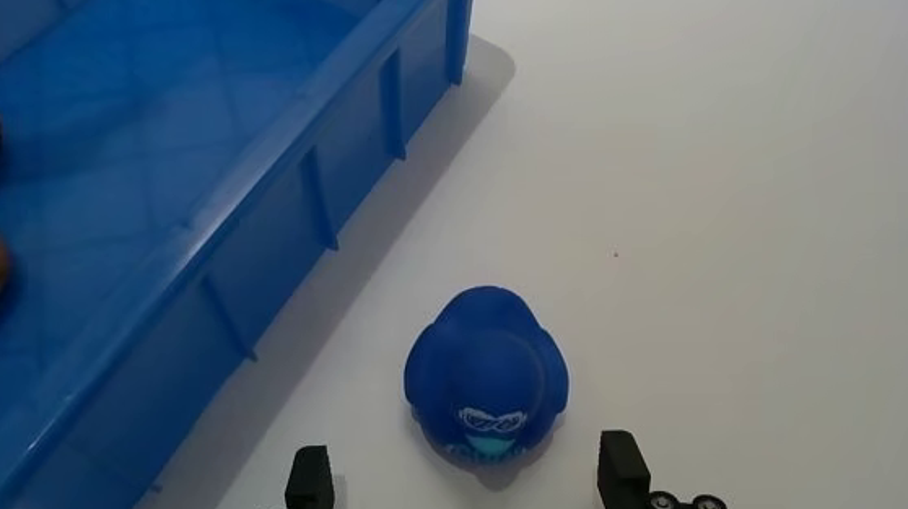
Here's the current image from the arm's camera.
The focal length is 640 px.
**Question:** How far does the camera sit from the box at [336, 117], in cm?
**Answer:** 17.5cm.

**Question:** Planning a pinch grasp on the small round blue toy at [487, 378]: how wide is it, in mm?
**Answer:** 46mm.

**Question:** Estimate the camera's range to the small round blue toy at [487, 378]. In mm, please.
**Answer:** 163mm.

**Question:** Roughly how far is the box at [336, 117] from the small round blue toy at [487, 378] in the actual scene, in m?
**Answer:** 0.081m.

